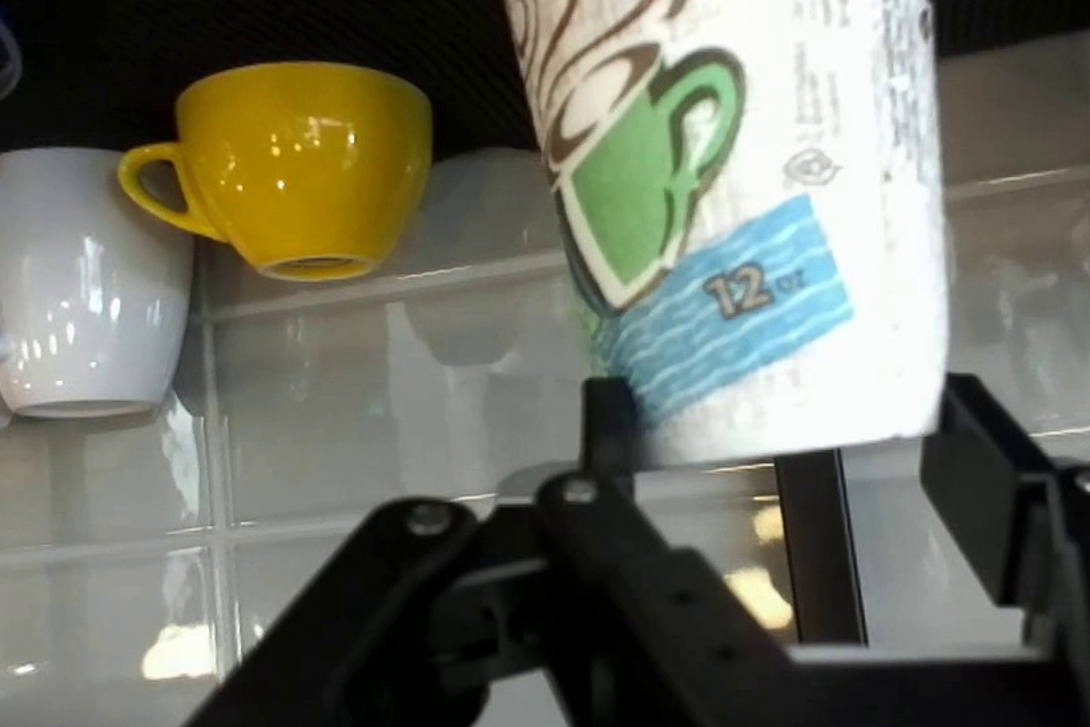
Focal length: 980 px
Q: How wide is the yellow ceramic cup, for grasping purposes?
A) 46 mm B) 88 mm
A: B
